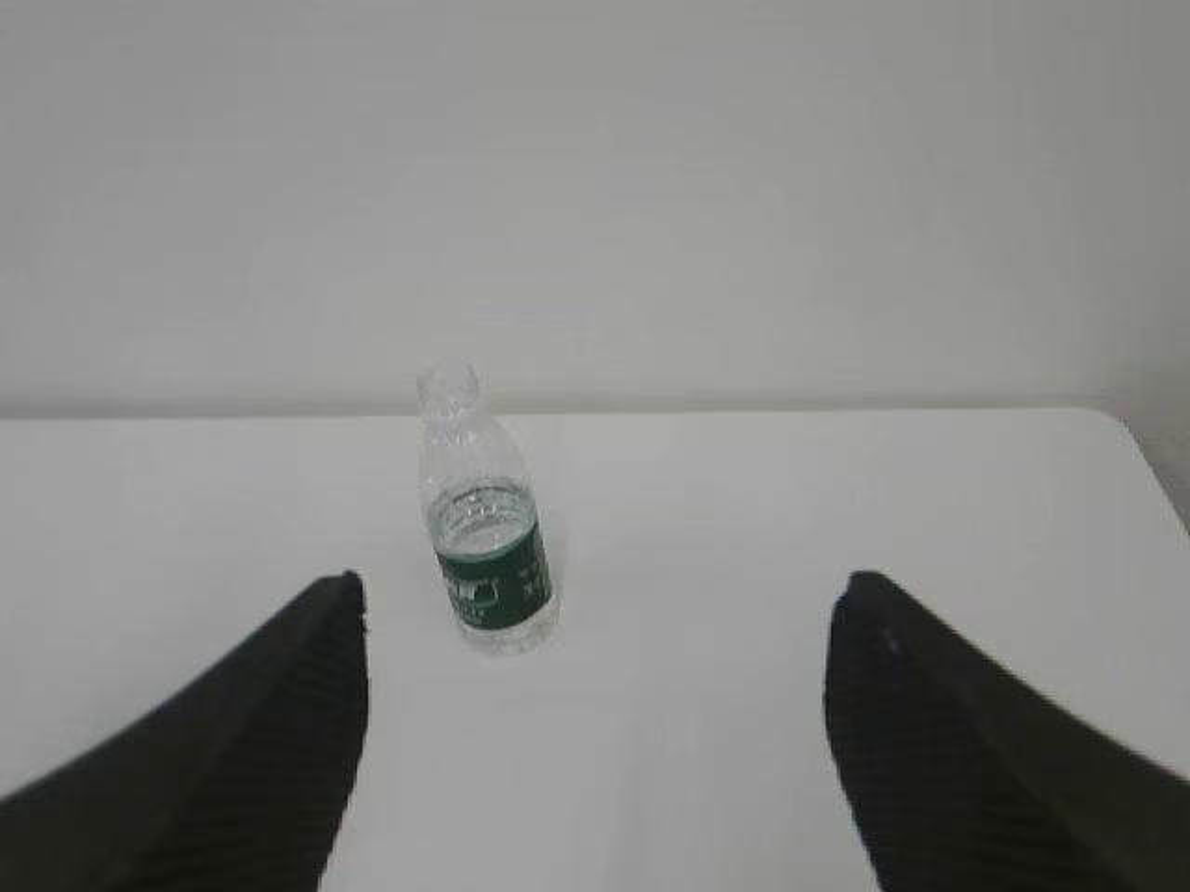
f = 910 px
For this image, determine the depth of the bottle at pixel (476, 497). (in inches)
18.4 inches

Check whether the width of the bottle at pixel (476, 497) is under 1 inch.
No

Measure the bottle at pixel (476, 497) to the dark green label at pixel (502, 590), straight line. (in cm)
5.9 centimeters

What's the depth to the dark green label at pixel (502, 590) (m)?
0.492 meters

